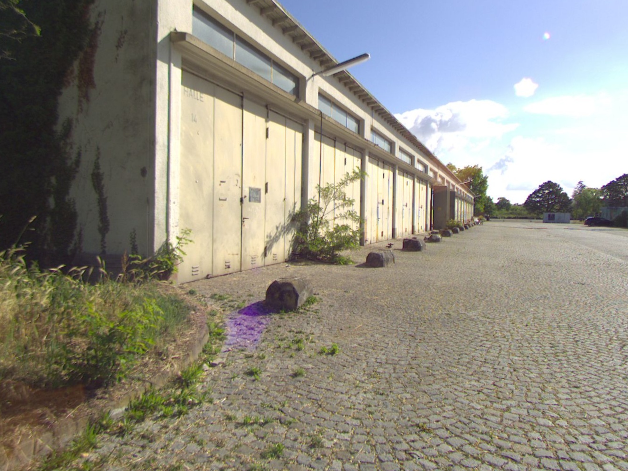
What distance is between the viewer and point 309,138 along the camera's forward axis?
12.8m

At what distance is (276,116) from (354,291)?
5215 mm

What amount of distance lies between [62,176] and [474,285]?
7.57 meters

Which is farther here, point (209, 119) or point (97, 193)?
point (209, 119)

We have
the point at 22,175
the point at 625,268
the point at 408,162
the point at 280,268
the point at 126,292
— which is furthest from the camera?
the point at 408,162

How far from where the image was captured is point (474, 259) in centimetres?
1431

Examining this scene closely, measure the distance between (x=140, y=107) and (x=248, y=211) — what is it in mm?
3472

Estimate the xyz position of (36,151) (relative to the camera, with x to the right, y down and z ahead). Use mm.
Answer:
(-4717, -1372, 7894)

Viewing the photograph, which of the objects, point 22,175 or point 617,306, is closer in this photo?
point 617,306

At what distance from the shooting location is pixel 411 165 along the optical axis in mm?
26606

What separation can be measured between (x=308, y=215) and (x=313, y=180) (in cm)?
102

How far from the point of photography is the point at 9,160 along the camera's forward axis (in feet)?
26.2

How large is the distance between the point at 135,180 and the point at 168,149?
0.69 metres

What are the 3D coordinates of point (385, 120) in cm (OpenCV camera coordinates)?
(325, -503, 2122)

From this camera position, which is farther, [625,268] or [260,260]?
[625,268]

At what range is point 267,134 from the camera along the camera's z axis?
35.3 feet

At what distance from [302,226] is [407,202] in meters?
15.9

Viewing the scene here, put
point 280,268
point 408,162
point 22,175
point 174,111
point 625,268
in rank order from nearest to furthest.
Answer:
point 174,111 < point 22,175 < point 280,268 < point 625,268 < point 408,162

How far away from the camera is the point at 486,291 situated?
27.5 ft

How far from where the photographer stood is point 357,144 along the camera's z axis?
699 inches

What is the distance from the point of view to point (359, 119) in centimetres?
1805

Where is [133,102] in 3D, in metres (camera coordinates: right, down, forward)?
(-2.80, -1.99, 7.19)

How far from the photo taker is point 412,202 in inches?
1155
